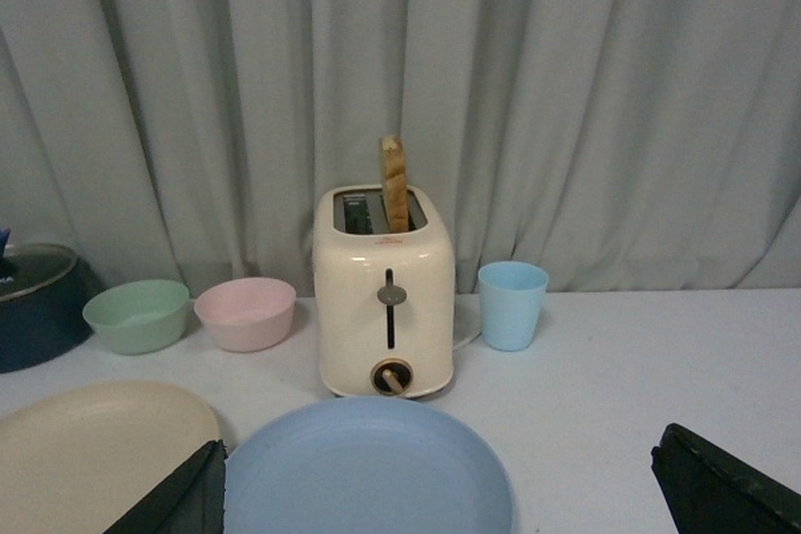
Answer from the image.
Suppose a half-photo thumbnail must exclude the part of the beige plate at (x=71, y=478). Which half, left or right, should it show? Right
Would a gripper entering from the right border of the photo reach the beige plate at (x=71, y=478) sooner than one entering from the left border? No
